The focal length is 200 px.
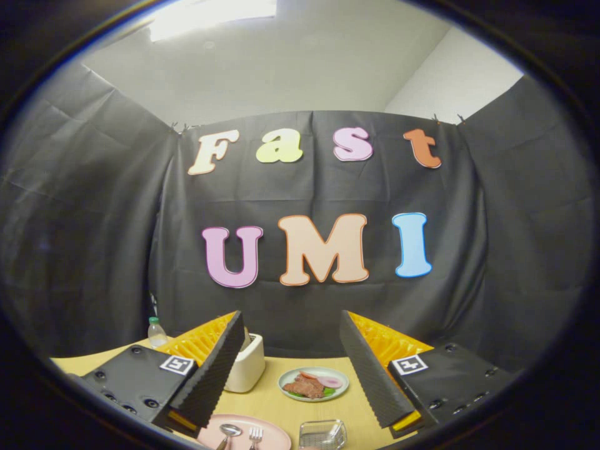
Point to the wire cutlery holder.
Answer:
(323, 432)

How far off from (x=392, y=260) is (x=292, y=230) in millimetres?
434

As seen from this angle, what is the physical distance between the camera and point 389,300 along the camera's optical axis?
720mm

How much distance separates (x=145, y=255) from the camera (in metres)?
0.842

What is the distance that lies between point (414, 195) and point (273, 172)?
0.663 metres

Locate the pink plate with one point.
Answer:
[276, 438]

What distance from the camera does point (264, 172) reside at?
3.079 feet

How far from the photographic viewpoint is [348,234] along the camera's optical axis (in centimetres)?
81.2

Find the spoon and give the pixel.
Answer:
[229, 431]

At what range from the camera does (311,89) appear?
4.043ft

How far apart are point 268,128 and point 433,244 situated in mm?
1074

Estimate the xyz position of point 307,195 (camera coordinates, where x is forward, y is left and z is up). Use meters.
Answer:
(0.880, -0.031, 0.145)

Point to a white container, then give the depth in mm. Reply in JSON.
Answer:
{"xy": [246, 370], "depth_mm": 373}

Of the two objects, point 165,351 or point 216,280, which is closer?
point 165,351

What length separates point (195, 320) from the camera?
0.781 metres

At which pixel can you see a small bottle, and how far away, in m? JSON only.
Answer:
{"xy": [157, 332], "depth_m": 0.407}

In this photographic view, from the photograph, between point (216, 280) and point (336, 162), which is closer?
point (216, 280)

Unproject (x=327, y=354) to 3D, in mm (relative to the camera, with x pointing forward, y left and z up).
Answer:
(697, -119, -629)

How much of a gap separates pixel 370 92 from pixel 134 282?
213.6cm

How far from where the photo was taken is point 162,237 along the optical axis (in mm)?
891

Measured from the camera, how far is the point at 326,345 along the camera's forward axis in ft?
2.326

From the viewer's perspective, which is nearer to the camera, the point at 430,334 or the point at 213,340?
the point at 213,340
